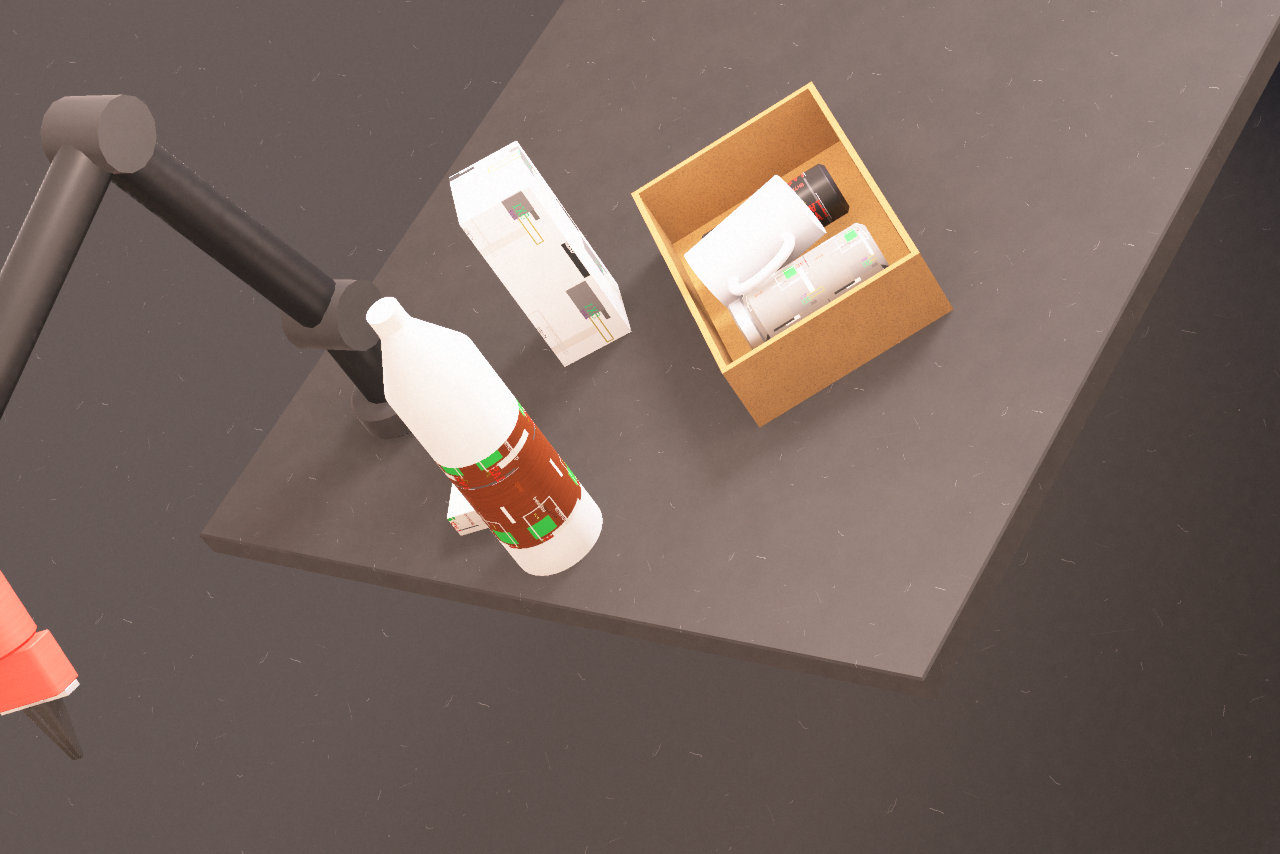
I'm wondering how far the box at (x=539, y=253) is from the mug at (x=755, y=242).
Answer:
Looks like 0.21 metres.
I'm wondering how far the bottle at (x=484, y=441) is from the jar at (x=807, y=284).
Answer:
Looks like 0.33 metres.
What gripper opening do I need for the jar?
Answer:
roughly 0.05 metres
How long is the jar, measured along its longest visible side?
Answer:
Somewhere around 0.14 metres.
Let's figure out how wide the box at (x=539, y=253) is.
Answer:
About 0.09 metres.
From end to end, how long is the box at (x=539, y=253)?
Answer:
My estimate is 0.21 metres.
Is the breadth of the bottle smaller than 0.045 metres?
Answer:
no
